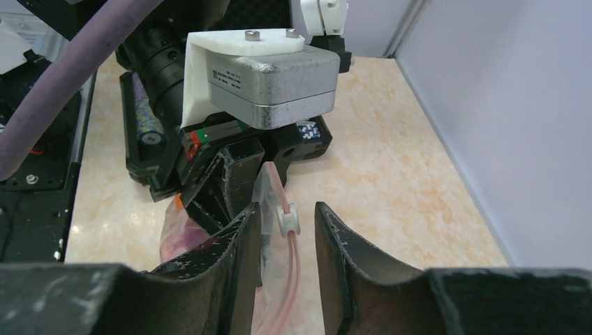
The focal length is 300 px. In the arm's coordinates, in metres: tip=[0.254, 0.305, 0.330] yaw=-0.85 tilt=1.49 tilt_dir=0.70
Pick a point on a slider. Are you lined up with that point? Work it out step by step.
Slider: at (288, 218)
Going straight down, the gripper lands at: (282, 221)
Offset right in the picture ≈ 0.003 m
Offset up in the picture ≈ 0.002 m
Picture right, in the arm's axes = (cos(yaw), sin(yaw)) = (cos(-0.85), sin(-0.85)) = (0.660, -0.751)
Picture up, in the arm's axes = (-sin(yaw), cos(yaw)) = (0.751, 0.660)
Move = offset right * picture right + offset up * picture up = 0.003 * (0.660, -0.751) + 0.002 * (0.751, 0.660) = (0.003, -0.001) m
Target = tip + move = (0.254, 0.305) + (0.003, -0.001) = (0.257, 0.304) m
Length of the move = sqrt(0.003^2 + (-0.001)^2) = 0.003 m
Lined up (within 0.02 m)? 0.003 < 0.02, so yes
